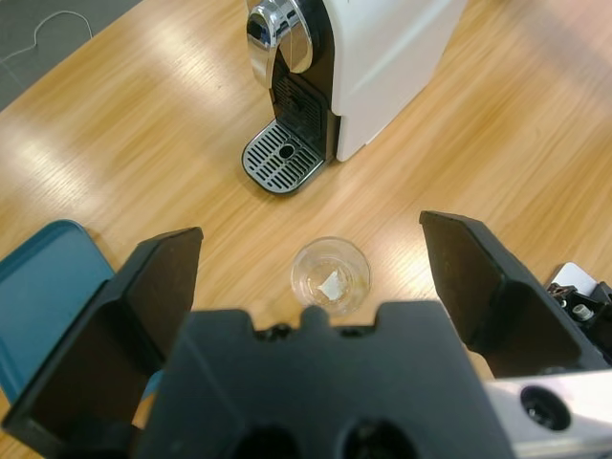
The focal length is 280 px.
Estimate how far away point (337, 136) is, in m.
0.307
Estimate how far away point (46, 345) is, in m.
0.318
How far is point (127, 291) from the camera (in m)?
0.074
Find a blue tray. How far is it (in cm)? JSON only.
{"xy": [55, 270], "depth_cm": 33.6}
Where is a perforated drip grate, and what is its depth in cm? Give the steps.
Pixel: (279, 162)
Edges: (256, 136), (302, 183)
Apparent size = √((302 - 256)² + (183 - 136)²) = 66 px
Real size ≈ 8.3 cm
Depth = focal length × real size / apparent size = 280 × 8.3 / 66 = 35.2 cm
